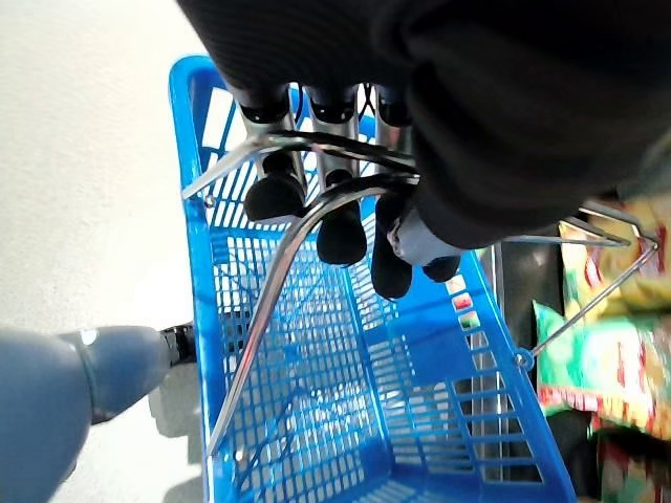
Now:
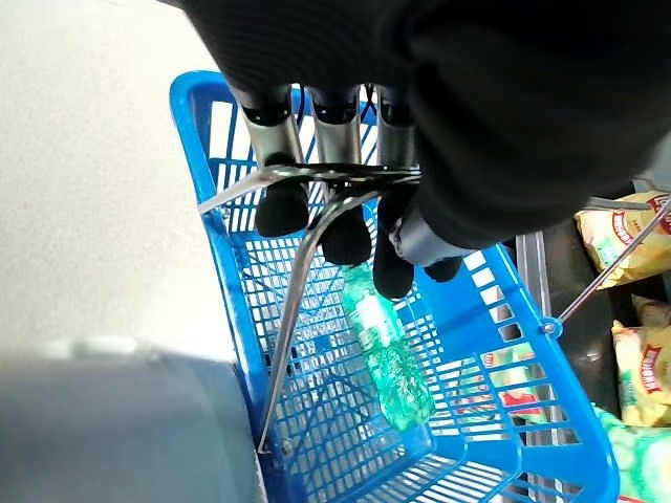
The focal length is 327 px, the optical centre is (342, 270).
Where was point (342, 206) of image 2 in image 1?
moved
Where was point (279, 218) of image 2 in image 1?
moved
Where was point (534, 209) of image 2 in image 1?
on the gripper
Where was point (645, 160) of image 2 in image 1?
on the gripper
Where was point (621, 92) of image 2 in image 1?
on the gripper
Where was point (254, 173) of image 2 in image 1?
moved
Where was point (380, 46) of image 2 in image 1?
on the gripper
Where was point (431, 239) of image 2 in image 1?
on the gripper
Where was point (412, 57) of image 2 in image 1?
on the gripper
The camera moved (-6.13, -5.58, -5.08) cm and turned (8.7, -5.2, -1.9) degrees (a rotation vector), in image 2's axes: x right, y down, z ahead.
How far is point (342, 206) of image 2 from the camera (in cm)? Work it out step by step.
Match in image 1: it moved, so can't triangulate
Depth ≈ 11.2 cm
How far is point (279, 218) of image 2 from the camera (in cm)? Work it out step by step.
Match in image 1: it moved, so can't triangulate
Depth ≈ 12.4 cm
